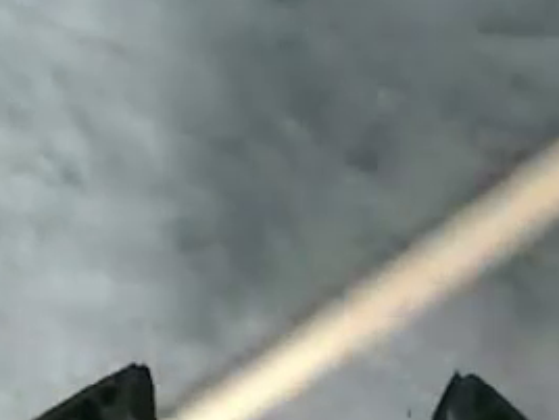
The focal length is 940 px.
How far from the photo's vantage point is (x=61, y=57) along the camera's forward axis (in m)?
0.117

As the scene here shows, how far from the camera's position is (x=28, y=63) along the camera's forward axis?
117 millimetres

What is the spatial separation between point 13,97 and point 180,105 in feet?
0.070

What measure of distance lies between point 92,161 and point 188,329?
0.089 ft

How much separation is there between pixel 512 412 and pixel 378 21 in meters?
0.050

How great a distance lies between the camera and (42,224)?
0.125 m

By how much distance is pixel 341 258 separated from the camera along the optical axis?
0.417ft

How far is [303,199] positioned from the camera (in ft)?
0.407

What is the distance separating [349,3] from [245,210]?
0.029 m

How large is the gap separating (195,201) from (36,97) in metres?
0.024

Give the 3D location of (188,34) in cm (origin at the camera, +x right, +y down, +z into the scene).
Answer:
(-1.1, -2.2, 11.6)

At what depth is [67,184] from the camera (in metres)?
0.123

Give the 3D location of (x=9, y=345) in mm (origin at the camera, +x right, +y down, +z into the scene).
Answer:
(-38, 19, 131)

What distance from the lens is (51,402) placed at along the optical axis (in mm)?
135

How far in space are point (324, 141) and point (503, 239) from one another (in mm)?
28

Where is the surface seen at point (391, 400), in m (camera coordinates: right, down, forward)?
(0.016, 0.027, 0.135)

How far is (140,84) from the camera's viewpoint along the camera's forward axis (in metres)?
0.118

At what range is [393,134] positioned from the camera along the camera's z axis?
0.121m
